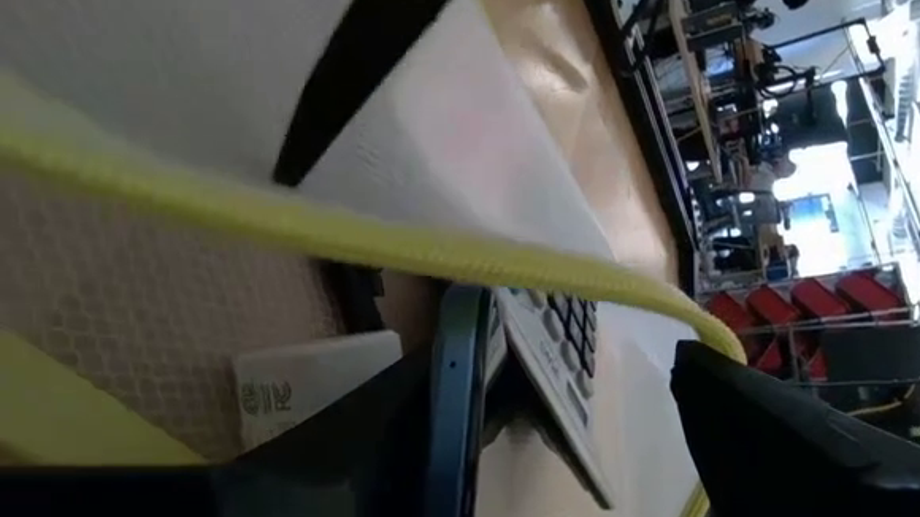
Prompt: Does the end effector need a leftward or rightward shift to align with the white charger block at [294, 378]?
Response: left

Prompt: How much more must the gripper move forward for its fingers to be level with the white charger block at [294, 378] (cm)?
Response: 1.8 cm

